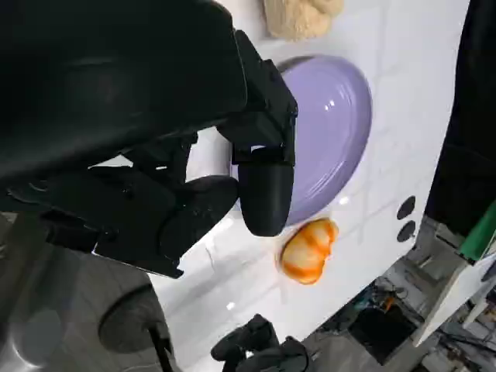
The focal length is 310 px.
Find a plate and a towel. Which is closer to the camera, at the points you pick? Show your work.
Plate: pixel (329, 128), depth ≈ 35.9 cm
Towel: pixel (298, 17), depth ≈ 22.5 cm
Depths: 22.5 < 35.9
Answer: towel
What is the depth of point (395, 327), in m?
2.158
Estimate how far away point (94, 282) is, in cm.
113.3
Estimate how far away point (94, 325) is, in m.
1.237
